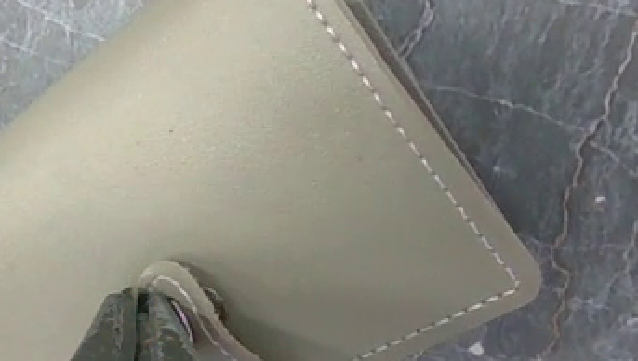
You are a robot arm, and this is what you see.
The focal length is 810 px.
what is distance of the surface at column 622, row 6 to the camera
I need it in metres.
Its depth is about 0.137 m.
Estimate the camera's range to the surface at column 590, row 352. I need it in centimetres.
16.1 cm, roughly.
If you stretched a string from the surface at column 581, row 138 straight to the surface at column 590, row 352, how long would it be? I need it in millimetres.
It comes to 42 mm.
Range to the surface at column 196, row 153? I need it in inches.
Somewhere near 5.3 in.
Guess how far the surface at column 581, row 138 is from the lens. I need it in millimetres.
Approximately 146 mm.
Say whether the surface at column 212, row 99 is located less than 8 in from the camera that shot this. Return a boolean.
True
